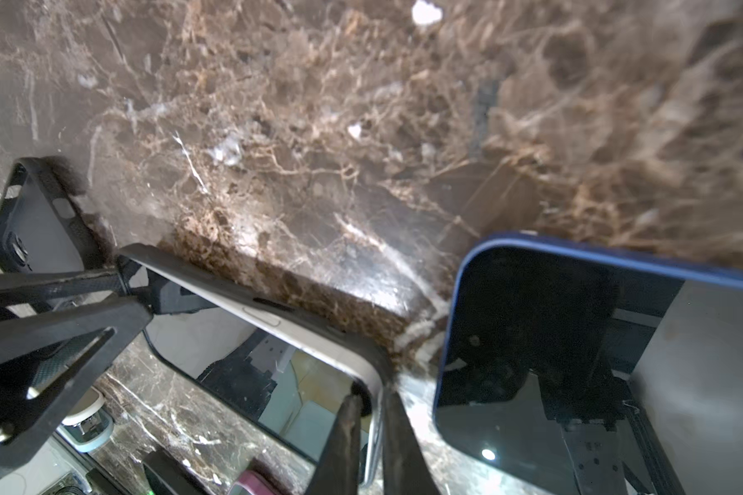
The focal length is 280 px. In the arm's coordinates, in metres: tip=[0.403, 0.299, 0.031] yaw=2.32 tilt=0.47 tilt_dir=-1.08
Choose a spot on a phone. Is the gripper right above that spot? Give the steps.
Phone: pixel (604, 386)
Where the gripper would land: (369, 407)
Offset right in the picture ≈ 0.060 m
Offset up in the picture ≈ 0.028 m
Picture right, in the arm's axes = (cos(yaw), sin(yaw)) = (cos(2.32), sin(2.32)) = (-0.681, 0.732)
Picture up, in the arm's axes = (-sin(yaw), cos(yaw)) = (-0.732, -0.681)
Move = offset right × picture right + offset up × picture up = 0.060 × (-0.681, 0.732) + 0.028 × (-0.732, -0.681) = (-0.061, 0.025) m
Target = tip + move = (0.403, 0.299) + (-0.061, 0.025) = (0.342, 0.324) m
Length of the move = √((-0.061)² + 0.025²) = 0.066 m
Lined up (within 0.02 m)? 0.066 ≥ 0.02, so no
